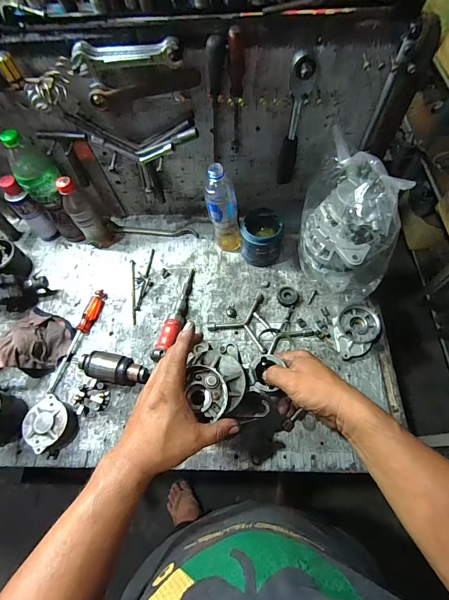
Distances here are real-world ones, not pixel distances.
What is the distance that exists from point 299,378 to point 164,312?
14.69 inches

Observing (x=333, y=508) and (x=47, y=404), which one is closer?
(x=47, y=404)

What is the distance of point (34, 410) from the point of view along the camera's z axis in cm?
56.3

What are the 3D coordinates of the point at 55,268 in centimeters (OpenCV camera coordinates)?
(-41.0, -7.6, 75.6)

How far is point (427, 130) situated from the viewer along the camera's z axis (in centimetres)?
157.7

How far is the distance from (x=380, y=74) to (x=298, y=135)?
15.3cm

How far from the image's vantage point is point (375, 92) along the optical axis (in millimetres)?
514

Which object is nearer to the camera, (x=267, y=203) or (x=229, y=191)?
(x=229, y=191)

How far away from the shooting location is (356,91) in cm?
52.4

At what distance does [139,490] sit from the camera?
34.6 cm

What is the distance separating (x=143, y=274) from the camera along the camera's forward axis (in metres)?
0.727

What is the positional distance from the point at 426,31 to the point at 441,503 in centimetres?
61.1

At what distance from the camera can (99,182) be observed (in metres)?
0.708

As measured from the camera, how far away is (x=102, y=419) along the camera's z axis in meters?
0.591

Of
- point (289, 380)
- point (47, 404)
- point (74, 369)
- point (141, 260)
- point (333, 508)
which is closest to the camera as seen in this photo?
point (289, 380)

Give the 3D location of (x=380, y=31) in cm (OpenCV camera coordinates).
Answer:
(22.5, -38.7, 44.9)

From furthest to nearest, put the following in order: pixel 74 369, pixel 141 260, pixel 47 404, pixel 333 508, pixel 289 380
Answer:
pixel 333 508 > pixel 141 260 > pixel 74 369 > pixel 47 404 > pixel 289 380

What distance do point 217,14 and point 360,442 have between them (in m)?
0.593

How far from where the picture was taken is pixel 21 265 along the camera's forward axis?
2.360 ft

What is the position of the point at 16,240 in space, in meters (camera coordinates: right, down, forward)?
(-0.535, -0.152, 0.801)

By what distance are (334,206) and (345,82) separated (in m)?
0.196

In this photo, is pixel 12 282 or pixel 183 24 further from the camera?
pixel 12 282

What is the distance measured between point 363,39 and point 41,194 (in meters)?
0.633
